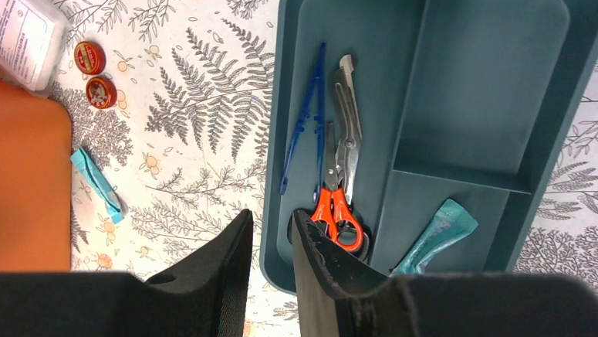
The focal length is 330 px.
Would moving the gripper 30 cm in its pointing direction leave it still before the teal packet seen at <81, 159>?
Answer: no
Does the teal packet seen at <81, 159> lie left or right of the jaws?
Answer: left
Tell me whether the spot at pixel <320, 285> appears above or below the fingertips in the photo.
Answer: below
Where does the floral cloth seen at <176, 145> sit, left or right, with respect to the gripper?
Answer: left
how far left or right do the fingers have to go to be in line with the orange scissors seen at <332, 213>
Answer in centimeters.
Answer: 4.3 cm right
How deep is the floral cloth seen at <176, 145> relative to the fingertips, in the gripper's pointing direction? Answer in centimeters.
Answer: 11.1 cm
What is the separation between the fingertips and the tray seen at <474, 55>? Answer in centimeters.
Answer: 15.0 cm
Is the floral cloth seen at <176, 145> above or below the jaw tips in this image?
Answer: above
